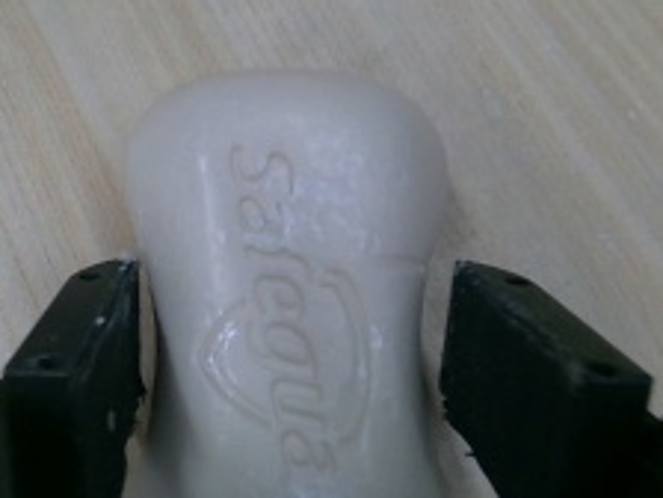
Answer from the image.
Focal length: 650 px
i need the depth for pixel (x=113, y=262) Approximately 8.8 centimeters.
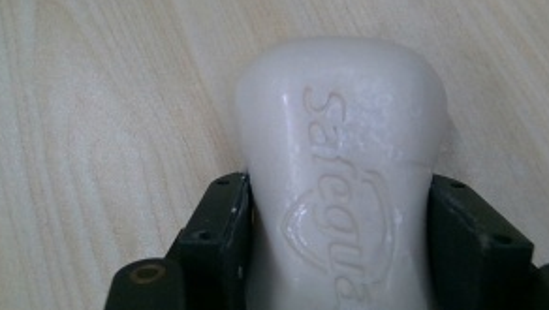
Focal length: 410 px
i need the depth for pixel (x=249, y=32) Approximately 12.8 centimeters.
